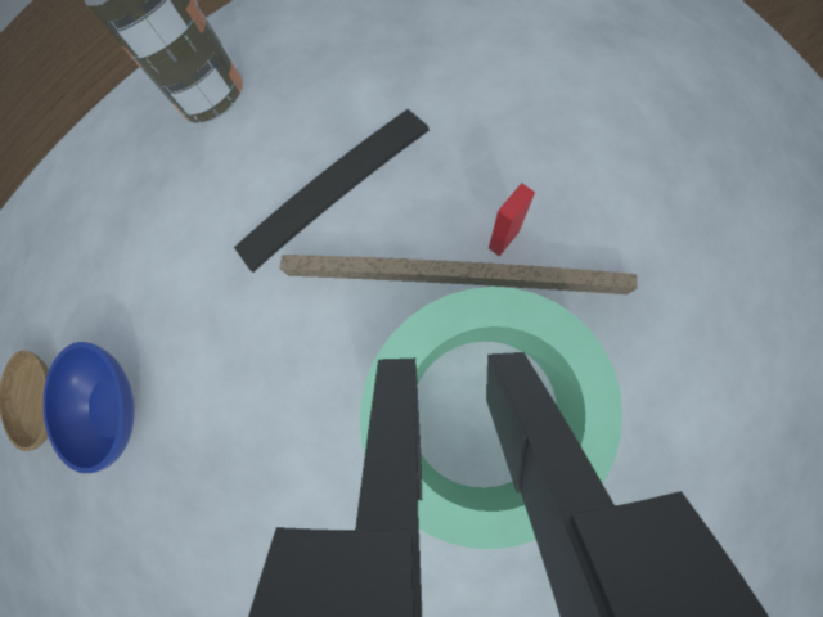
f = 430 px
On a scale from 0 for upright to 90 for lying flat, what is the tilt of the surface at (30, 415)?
90°.
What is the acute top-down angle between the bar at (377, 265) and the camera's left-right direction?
4°.
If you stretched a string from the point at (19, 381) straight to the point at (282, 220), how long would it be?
10 inches.
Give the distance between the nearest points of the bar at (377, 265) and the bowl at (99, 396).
5 inches.
